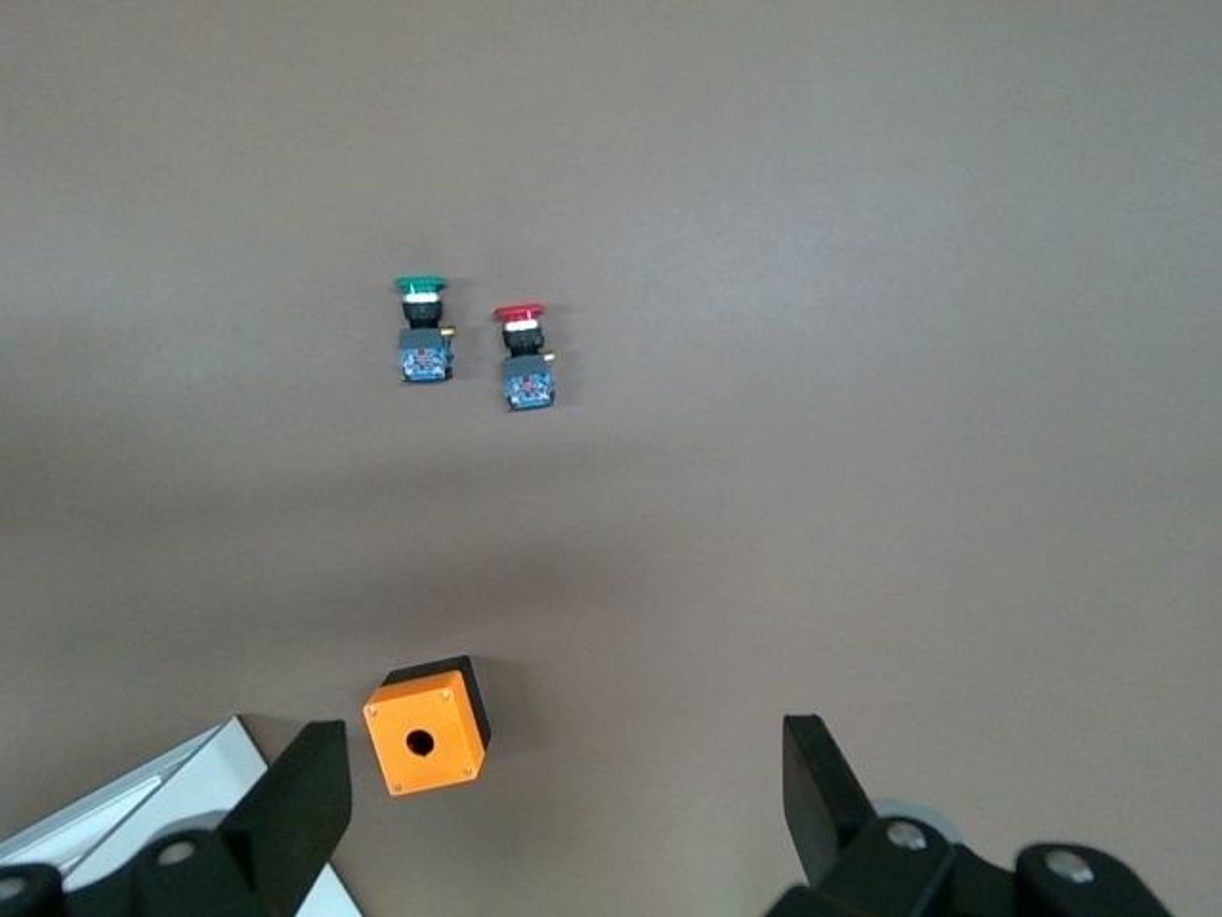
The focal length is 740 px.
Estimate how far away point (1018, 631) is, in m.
0.610
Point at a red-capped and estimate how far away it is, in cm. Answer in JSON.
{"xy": [510, 314], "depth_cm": 55.4}
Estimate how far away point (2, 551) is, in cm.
61.9
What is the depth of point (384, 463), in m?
0.602
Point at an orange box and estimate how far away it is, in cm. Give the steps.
Position in the image: (426, 717)
Edge pixels: (413, 666), (442, 785)
Apparent size = √((442 - 413)² + (785 - 666)²) = 122 px
Actual size ≈ 9.7 cm
Depth = focal length × actual size / apparent size = 740 × 9.7 / 122 = 58.8 cm
